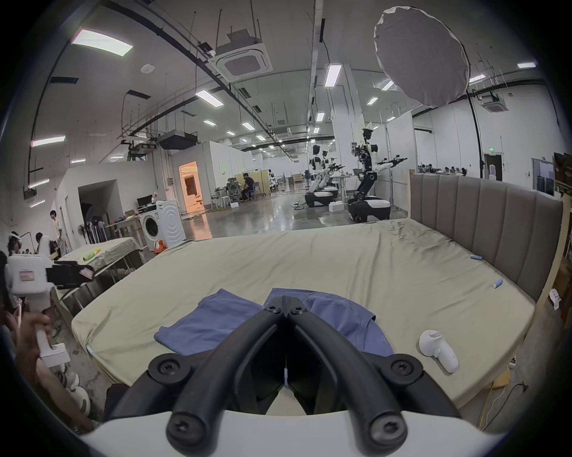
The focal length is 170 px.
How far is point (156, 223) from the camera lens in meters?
2.342

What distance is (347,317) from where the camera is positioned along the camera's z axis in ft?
1.219

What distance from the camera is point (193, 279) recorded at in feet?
2.264

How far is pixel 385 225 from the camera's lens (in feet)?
3.457

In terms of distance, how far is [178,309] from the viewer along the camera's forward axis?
0.488 m

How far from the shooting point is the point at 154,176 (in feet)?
20.135

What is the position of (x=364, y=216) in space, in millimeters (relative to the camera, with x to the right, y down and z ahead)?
(1230, -200, 2469)

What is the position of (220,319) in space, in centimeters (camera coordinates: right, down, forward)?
(-19.7, 27.0, 43.7)

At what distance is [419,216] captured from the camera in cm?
95.7

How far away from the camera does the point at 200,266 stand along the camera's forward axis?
82.3 cm

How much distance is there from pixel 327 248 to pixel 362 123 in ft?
11.886

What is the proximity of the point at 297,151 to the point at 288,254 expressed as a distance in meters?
7.624

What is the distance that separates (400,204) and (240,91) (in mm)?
7577

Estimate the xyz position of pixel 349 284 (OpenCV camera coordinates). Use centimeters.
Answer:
(22.0, 19.2, 54.2)

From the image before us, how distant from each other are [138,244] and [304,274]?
1965mm

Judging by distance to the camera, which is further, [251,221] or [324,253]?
[251,221]

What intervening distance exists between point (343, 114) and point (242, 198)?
5377 mm

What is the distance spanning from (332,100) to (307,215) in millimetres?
5003

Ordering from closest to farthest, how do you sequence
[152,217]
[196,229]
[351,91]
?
[152,217], [196,229], [351,91]

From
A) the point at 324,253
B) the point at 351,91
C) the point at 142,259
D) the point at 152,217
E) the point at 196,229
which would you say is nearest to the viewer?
the point at 324,253

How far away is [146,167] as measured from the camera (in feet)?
18.498
